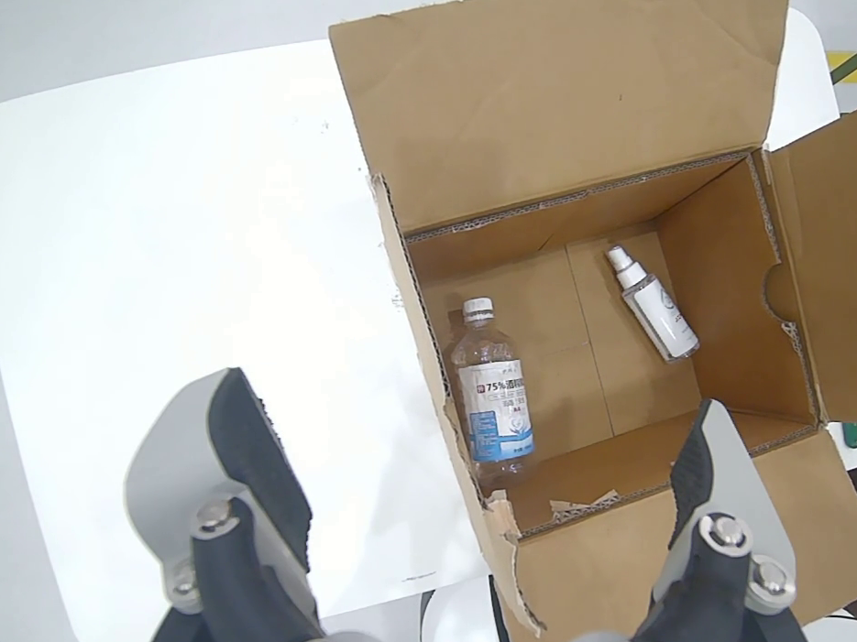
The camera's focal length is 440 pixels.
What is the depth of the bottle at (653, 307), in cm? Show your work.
Physical size ≈ 14.1 cm
Opposite edges: (613, 247), (686, 356)
Apparent size = sqrt((686 - 613)^2 + (356 - 247)^2) = 131 px
Distance = focal length * physical size / apparent size = 440 * 14.1 / 131 = 47.4 cm
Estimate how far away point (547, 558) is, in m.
0.31
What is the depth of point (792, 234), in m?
0.34
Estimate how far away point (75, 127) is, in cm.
40.9
